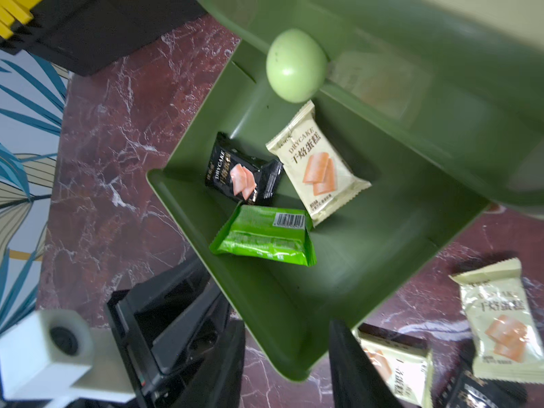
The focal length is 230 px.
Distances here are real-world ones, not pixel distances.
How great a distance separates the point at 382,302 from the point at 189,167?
20.2cm

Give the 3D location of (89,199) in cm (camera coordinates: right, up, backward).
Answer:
(-36.0, 0.8, -47.6)

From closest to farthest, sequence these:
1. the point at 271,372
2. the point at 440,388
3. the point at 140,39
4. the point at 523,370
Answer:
the point at 523,370, the point at 440,388, the point at 271,372, the point at 140,39

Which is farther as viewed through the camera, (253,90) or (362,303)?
(253,90)

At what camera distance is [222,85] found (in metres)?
0.200

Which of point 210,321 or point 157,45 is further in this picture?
point 157,45

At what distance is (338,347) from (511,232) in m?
0.231

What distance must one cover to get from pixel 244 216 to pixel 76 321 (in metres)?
0.120

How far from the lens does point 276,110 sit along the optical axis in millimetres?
219

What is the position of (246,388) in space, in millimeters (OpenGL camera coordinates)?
(-32, -223, -302)

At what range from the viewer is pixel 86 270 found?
0.466m

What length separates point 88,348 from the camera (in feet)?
0.452

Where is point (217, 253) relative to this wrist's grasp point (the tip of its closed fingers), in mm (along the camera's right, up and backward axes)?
(-47, 15, -81)

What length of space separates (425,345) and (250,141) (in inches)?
10.23

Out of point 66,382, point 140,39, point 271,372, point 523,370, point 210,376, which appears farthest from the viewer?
point 140,39

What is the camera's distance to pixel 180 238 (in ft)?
1.208

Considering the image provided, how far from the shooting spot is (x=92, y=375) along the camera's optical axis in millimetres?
149

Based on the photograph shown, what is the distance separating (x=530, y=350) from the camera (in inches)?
6.88

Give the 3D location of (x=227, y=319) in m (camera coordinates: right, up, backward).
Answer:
(-0.039, -0.096, -0.209)

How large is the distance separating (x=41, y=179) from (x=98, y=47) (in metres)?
0.345

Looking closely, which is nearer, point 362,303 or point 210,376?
point 210,376

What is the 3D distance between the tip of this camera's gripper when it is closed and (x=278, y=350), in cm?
7.4

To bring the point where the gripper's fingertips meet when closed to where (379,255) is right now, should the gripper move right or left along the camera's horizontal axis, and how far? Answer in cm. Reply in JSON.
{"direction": "right", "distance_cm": 8.0}

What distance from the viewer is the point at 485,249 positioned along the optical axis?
20.5cm

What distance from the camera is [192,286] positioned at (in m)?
0.226

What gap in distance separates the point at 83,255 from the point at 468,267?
24.20 inches

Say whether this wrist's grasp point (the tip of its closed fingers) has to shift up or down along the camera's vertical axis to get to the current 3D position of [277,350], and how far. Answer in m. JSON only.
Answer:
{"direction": "down", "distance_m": 0.042}
